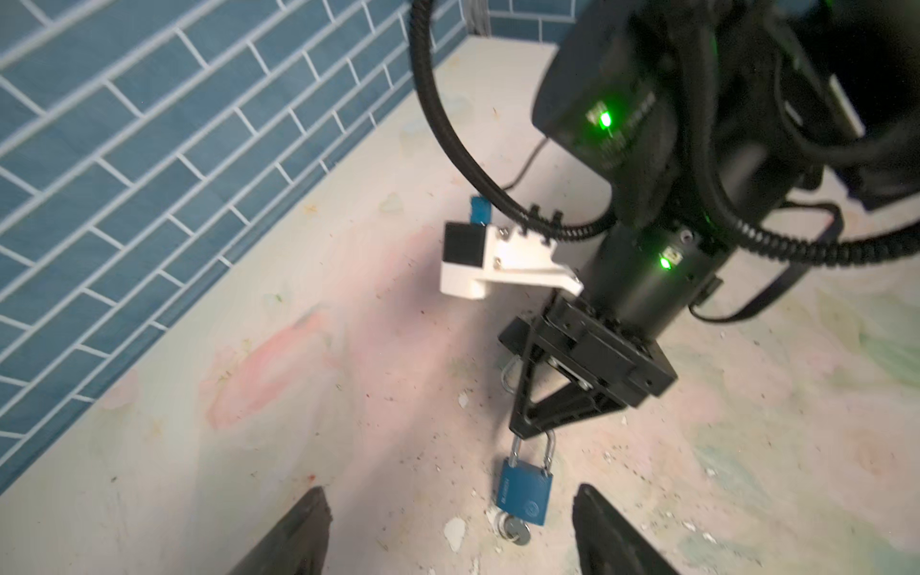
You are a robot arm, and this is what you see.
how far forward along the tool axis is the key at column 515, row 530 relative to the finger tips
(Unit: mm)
~92 mm
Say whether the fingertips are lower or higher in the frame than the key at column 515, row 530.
Higher
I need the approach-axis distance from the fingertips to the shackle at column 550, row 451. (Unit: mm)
~120 mm
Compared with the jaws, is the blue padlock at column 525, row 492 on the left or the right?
Right
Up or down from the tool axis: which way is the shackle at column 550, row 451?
Down
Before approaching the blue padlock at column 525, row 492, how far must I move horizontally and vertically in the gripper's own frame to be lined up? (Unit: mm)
60 mm to the right; 130 mm down
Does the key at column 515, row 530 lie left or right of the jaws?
Right
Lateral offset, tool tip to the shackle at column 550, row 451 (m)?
0.083 m to the right
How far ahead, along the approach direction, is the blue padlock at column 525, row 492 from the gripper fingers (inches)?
~3.8 in
